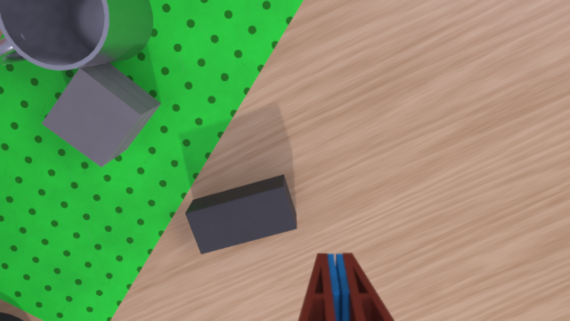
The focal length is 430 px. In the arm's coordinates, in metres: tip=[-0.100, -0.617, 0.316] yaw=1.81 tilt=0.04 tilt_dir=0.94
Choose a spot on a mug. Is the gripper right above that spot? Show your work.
Mug: pixel (73, 31)
Going straight down, the gripper lands at: (308, 131)
Gap right in the picture ≈ -0.195 m
Gap up in the picture ≈ 0.093 m
Picture right, in the arm's axes = (cos(yaw), sin(yaw)) = (cos(1.81), sin(1.81)) = (-0.237, 0.972)
Picture up, in the arm's axes = (-sin(yaw), cos(yaw)) = (-0.972, -0.237)
Move = gap right * picture right + gap up * picture up = -0.195 * (-0.237, 0.972) + 0.093 * (-0.972, -0.237) = (-0.044, -0.212) m
Target = tip + move = (-0.100, -0.617) + (-0.044, -0.212) = (-0.144, -0.829) m
Length of the move = sqrt((-0.044)^2 + (-0.212)^2) = 0.217 m
Lined up (within 0.02 m)? 0.217 >= 0.02, so no
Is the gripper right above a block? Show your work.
Block: pixel (242, 214)
Going straight down, the gripper lands at: (308, 131)
Gap right in the picture ≈ -0.060 m
Gap up in the picture ≈ -0.064 m
Picture right, in the arm's axes = (cos(yaw), sin(yaw)) = (cos(1.81), sin(1.81)) = (-0.237, 0.972)
Picture up, in the arm's axes = (-sin(yaw), cos(yaw)) = (-0.972, -0.237)
Move = gap right * picture right + gap up * picture up = -0.060 * (-0.237, 0.972) + (-0.064) * (-0.972, -0.237) = (0.076, -0.043) m
Target = tip + move = (-0.100, -0.617) + (0.076, -0.043) = (-0.024, -0.660) m
Length of the move = sqrt(0.076^2 + (-0.043)^2) = 0.087 m
Lined up (within 0.02 m)? 0.087 >= 0.02, so no
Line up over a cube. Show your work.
Cube: pixel (101, 112)
Going straight down, the gripper lands at: (308, 131)
Gap right in the picture ≈ -0.159 m
Gap up in the picture ≈ 0.033 m
Picture right, in the arm's axes = (cos(yaw), sin(yaw)) = (cos(1.81), sin(1.81)) = (-0.237, 0.972)
Picture up, in the arm's axes = (-sin(yaw), cos(yaw)) = (-0.972, -0.237)
Move = gap right * picture right + gap up * picture up = -0.159 * (-0.237, 0.972) + 0.033 * (-0.972, -0.237) = (0.006, -0.162) m
Target = tip + move = (-0.100, -0.617) + (0.006, -0.162) = (-0.094, -0.779) m
Length of the move = sqrt(0.006^2 + (-0.162)^2) = 0.162 m
Lined up already (within 0.02 m)? 0.162 >= 0.02, so no
